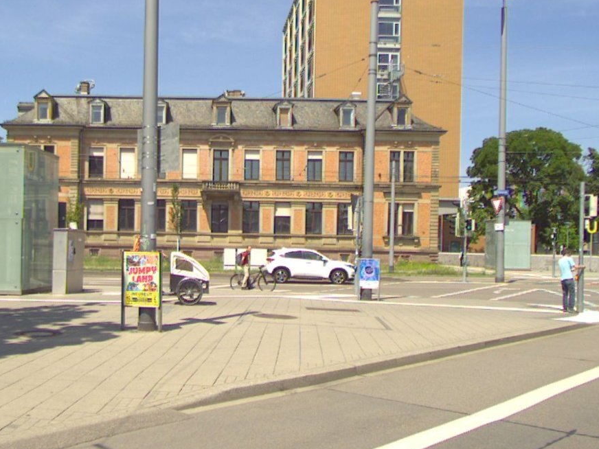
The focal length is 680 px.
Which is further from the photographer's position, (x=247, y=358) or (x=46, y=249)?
(x=46, y=249)

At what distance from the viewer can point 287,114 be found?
188 ft

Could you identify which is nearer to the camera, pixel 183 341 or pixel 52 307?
pixel 183 341

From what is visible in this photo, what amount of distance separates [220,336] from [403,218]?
48199 millimetres

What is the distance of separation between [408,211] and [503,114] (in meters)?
22.6

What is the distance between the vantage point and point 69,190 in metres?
53.7

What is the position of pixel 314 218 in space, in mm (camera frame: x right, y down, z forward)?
(1257, -531, 63497)

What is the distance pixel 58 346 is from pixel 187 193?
47480 mm

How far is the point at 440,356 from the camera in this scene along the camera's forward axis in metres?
10.4

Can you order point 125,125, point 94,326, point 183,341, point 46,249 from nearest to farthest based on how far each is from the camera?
point 183,341
point 94,326
point 46,249
point 125,125

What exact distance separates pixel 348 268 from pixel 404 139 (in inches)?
1097

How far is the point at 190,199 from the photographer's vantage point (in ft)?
184

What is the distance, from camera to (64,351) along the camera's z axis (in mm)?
8485

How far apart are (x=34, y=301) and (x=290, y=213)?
42154mm

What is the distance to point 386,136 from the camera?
57.3 meters

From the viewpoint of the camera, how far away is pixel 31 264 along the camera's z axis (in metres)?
18.7

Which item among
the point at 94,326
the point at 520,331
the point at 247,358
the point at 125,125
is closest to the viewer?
the point at 247,358

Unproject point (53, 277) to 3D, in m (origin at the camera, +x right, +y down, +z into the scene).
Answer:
(-6.96, 1.43, 18.48)

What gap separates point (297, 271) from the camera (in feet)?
104

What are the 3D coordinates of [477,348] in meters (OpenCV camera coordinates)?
(2.76, 1.91, 11.38)

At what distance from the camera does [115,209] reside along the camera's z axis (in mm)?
54927

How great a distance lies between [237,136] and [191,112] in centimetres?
456

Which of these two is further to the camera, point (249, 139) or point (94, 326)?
point (249, 139)
